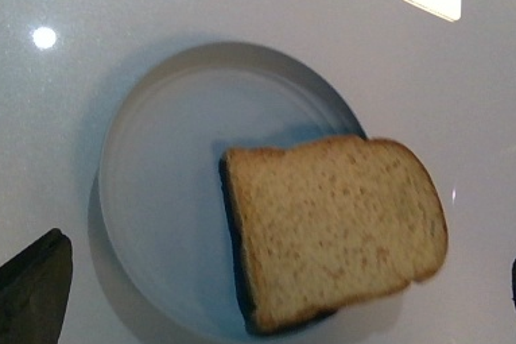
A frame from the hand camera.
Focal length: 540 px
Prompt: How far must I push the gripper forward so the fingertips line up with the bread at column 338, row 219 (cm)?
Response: 19.8cm

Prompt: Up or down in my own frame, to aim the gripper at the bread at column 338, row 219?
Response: Down

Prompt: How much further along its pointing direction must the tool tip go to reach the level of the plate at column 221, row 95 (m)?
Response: 0.267m

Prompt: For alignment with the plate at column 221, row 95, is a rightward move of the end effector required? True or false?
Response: False

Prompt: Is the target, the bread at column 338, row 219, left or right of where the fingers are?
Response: Right

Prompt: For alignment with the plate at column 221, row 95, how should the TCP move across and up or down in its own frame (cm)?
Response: Left: 2.2cm; down: 9.3cm

